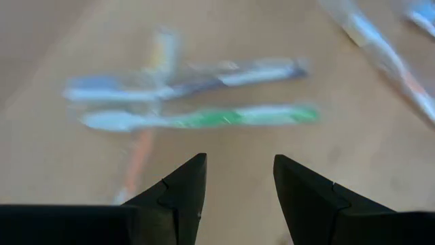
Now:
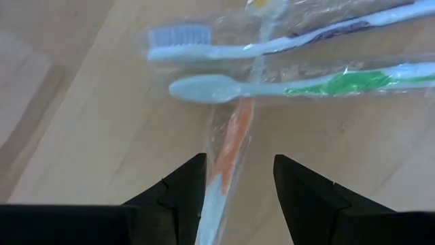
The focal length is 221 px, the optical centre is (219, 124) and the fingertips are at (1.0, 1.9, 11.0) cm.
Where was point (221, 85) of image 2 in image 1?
[127, 118]
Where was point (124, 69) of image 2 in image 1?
[47, 105]
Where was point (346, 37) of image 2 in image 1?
[214, 91]
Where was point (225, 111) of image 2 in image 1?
[128, 137]
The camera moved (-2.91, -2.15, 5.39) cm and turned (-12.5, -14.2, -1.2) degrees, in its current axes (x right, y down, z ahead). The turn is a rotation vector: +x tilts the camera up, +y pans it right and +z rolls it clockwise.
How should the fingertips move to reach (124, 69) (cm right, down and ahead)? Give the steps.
Same point in image 1: (47, 105)
Lens distortion: small, but the point shifts too little to triangulate reliably
Estimated depth ≈ 12.1 cm
Right of the camera = (x − centre x) × depth ÷ focal length = (124 − 219) × 12.1 ÷ 221 = -5.2 cm
Down from the camera = (y − centre y) × depth ÷ focal length = (69 − 124) × 12.1 ÷ 221 = -3.0 cm
From the fingertips = (right, down, depth) − fingertips = (-5.2, -3.0, 12.1) − (1.0, 1.9, 11.0) = (-6.2, -4.9, 1.1) cm
Would the fingertips close on that exact spot? no
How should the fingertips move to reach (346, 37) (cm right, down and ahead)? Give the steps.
Same point in image 1: (214, 91)
Lens distortion: small
Corrected for the turn = (214, 91) rotated by (12.5, 14.2, 1.2) degrees = (273, 38)
Disparity in x = 273 − 346 = -73 px
Pixels from centre = 273 − 219 = 54 px
Depth = (focal length × move right − pixels from centre × move ahead) ÷ disparity = (221 × (-2.91) − 54 × 5.39) ÷ (-73) = (-643.11 − 291.06) ÷ (-73) = -934.17 ÷ (-73) = 12.8 cm
Right of the camera ≈ 7.5 cm
Down from the camera ≈ -5.1 cm
From the fingertips = (right, down, depth) − fingertips = (7.5, -5.1, 12.8) − (1.0, 1.9, 11.0) = (6.5, -7.0, 1.8) cm
Would the fingertips close on that exact spot? no
